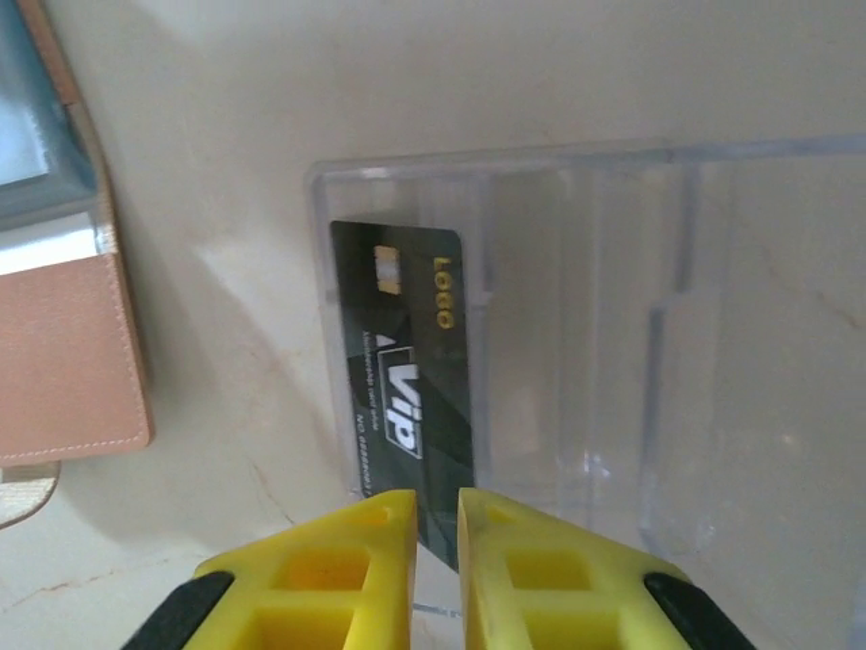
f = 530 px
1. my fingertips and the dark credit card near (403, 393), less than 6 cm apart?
yes
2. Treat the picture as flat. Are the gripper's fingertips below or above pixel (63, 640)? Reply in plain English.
In the picture, the gripper's fingertips are above pixel (63, 640).
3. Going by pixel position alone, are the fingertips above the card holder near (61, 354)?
No.
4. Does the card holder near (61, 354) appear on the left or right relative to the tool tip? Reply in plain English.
The card holder near (61, 354) is positioned to the gripper's left.
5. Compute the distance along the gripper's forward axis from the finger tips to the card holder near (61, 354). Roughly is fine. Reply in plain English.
Projected onto the approach axis, the distance from the fingertips to the card holder near (61, 354) comes to 7 cm.
